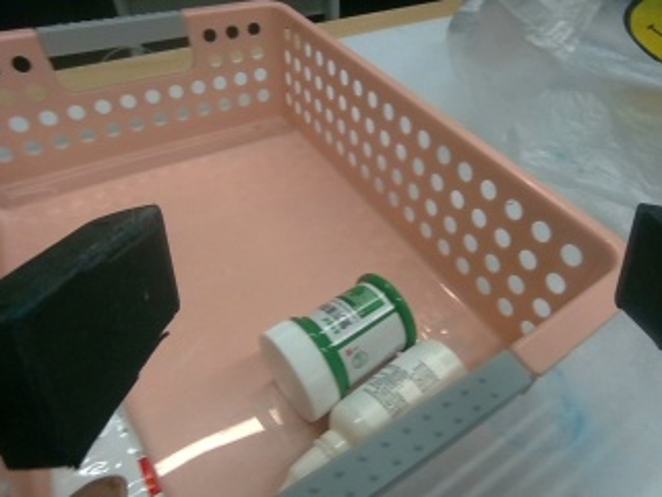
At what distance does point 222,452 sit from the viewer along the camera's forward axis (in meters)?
0.181

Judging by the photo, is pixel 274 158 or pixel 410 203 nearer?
pixel 410 203

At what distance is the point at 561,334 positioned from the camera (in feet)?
0.396

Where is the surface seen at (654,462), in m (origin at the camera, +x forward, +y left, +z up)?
(0.172, -0.134, -0.089)

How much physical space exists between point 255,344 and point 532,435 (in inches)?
5.09

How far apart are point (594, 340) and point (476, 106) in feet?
0.759

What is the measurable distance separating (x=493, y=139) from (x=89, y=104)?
0.277 metres

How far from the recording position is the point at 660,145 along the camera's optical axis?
331 mm

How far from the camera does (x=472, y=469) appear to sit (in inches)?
6.85

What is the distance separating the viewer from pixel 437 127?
203 mm

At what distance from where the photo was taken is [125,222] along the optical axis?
0.252 feet

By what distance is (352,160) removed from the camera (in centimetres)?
28.1

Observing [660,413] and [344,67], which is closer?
[660,413]

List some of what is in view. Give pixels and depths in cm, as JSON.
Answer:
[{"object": "white bottle", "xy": [389, 388], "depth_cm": 16.6}, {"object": "green lid", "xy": [398, 307], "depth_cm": 18.5}, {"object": "pink perforated basket", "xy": [433, 177], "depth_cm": 21.6}]

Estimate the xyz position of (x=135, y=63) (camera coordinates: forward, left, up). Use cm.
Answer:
(46.4, 19.2, 18.4)

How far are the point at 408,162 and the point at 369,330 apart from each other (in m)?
0.096

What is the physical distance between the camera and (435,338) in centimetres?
21.5

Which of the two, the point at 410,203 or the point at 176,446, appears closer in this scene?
the point at 176,446
